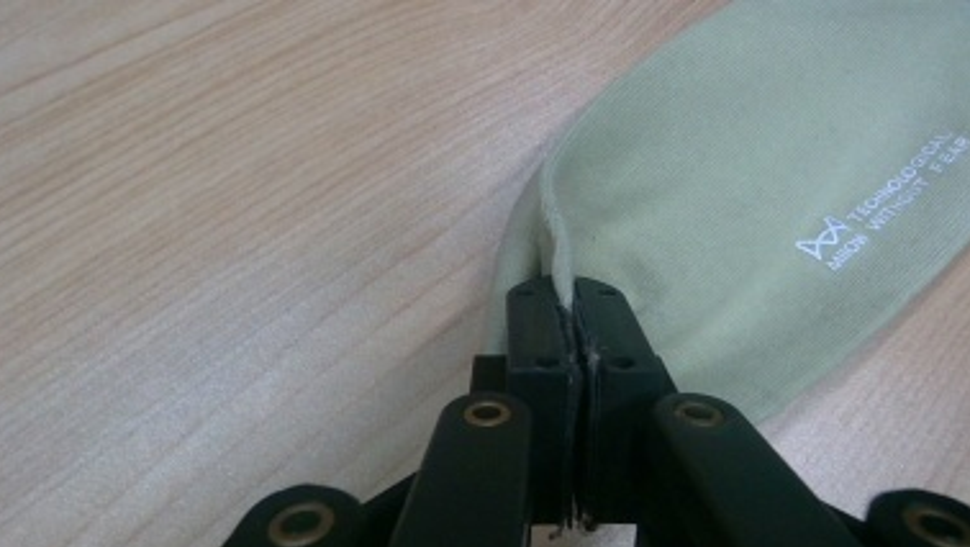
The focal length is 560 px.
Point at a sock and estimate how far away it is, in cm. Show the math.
Position in the image: (758, 165)
Opposite edges: (653, 55), (894, 312)
Apparent span = √((894 - 653)² + (312 - 55)²) = 352 px
Real span ≈ 6.8 cm
Distance = focal length · real span / apparent span = 560 · 6.8 / 352 = 10.8 cm
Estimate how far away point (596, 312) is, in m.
0.090
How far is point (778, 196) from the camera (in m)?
0.109
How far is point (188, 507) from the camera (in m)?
0.102
